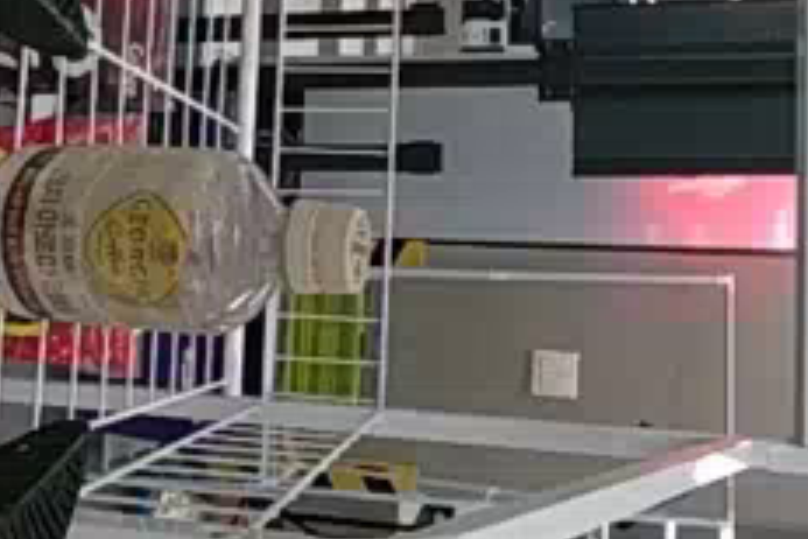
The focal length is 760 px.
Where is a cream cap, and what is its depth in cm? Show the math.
Pixel: (330, 246)
Edges: (328, 204), (328, 292)
Apparent size = 292 - 204 = 88 px
Real size ~ 2.8 cm
Depth = focal length * real size / apparent size = 760 * 2.8 / 88 = 24.2 cm
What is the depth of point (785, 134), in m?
1.38
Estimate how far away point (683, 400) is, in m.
1.95
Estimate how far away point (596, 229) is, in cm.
207.5
